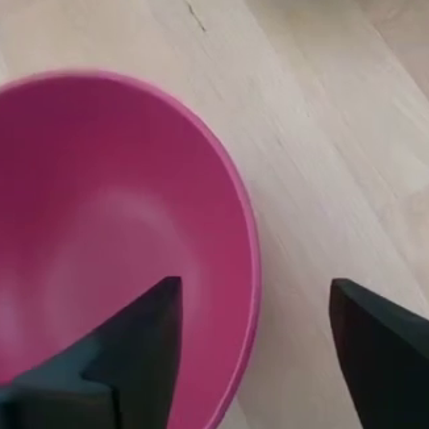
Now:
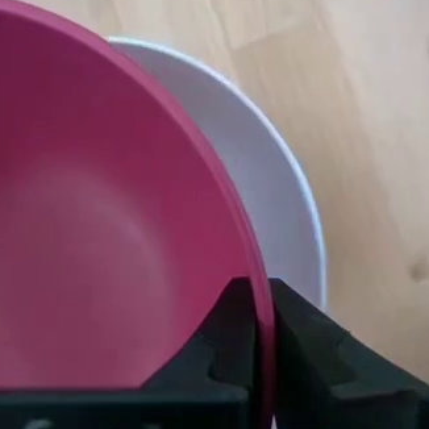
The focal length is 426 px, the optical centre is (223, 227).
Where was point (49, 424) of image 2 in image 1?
on the gripper
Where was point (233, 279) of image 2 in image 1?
on the gripper
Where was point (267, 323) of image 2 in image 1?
on the gripper
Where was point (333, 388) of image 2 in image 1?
on the gripper
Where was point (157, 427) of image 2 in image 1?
on the gripper
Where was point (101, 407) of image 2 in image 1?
on the gripper
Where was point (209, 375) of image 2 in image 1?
on the gripper
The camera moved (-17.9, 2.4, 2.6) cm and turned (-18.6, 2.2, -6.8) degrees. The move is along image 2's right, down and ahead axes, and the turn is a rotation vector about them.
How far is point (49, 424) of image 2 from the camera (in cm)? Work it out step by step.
In image 1: it moves with the camera, so can't triangulate
Depth by eye ≈ 3.5 cm
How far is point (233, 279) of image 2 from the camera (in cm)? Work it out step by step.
In image 1: it moves with the camera, so can't triangulate
Depth by eye ≈ 10.2 cm
